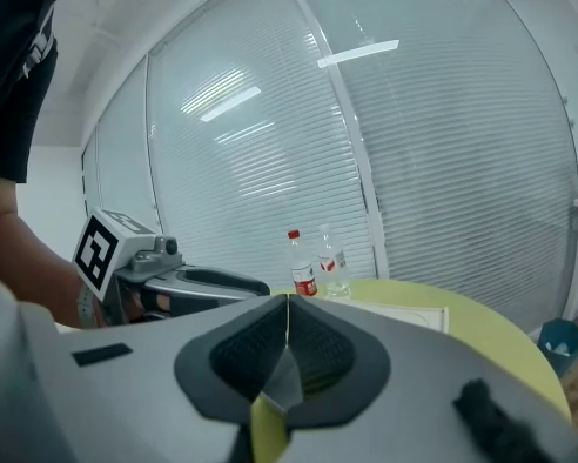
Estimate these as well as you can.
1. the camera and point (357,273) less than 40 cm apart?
Nope
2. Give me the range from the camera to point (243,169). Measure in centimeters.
70.8 cm
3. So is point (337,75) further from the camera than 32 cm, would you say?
Yep
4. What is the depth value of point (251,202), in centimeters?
73.2 cm
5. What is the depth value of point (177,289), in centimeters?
13.2 cm
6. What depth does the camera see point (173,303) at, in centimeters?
13.3 cm
